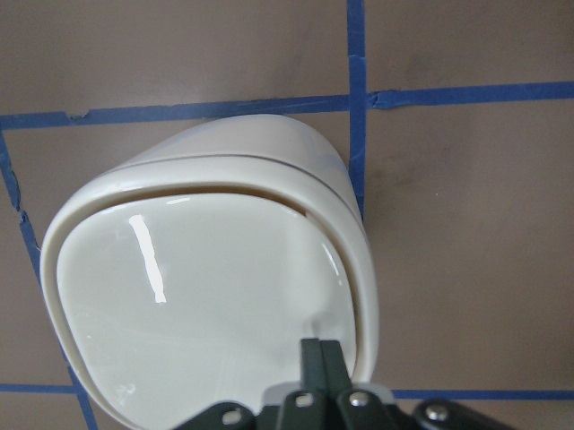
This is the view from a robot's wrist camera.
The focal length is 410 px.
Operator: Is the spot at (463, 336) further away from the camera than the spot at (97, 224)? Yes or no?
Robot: Yes.
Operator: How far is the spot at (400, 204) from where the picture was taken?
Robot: 28 cm.
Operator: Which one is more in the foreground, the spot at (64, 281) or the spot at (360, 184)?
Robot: The spot at (64, 281).
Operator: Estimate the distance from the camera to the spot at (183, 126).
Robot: 27 cm.
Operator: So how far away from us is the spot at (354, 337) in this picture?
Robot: 16 cm.
